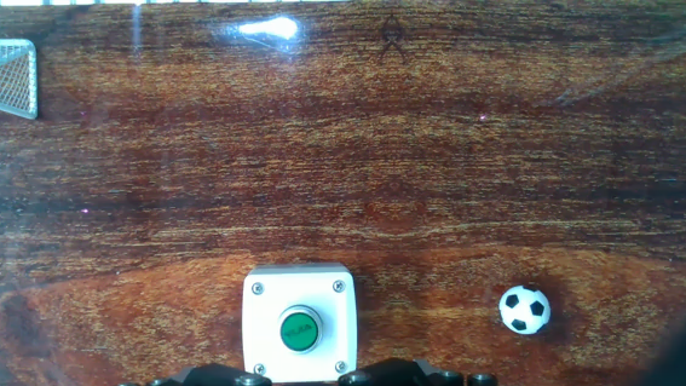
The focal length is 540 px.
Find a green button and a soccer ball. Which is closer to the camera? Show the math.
Green button: pixel (299, 326), depth ≈ 33.6 cm
Soccer ball: pixel (524, 306), depth ≈ 39.1 cm
Depths: 33.6 < 39.1
Answer: green button
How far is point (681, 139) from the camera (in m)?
0.43
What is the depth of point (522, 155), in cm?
42.4
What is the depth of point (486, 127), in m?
0.42
